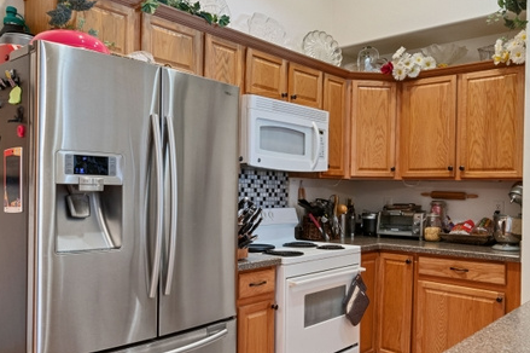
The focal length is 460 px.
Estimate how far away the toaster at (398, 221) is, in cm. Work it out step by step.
Opposite edges: (377, 221), (424, 221)
Actual span ≈ 37.4 cm
Apparent span = 424 - 377 = 47 px
Depth = focal length × actual span / apparent span = 460 × 37.4 / 47 = 366.0 cm
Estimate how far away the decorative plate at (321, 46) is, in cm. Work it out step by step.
Opposite edges: (302, 40), (342, 55)
Actual span ≈ 34.6 cm
Apparent span = √((342 - 302)² + (55 - 40)²) = 43 px
Depth = focal length × actual span / apparent span = 460 × 34.6 / 43 = 370.1 cm
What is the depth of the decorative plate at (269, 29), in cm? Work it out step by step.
Opposite edges: (247, 22), (286, 36)
Actual span ≈ 30.3 cm
Apparent span = √((286 - 247)² + (36 - 22)²) = 41 px
Depth = focal length × actual span / apparent span = 460 × 30.3 / 41 = 340.0 cm
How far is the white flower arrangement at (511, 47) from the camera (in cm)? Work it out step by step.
Opposite edges: (522, 30), (522, 64)
Actual span ≈ 22.1 cm
Apparent span = 64 - 30 = 34 px
Depth = focal length × actual span / apparent span = 460 × 22.1 / 34 = 299.0 cm
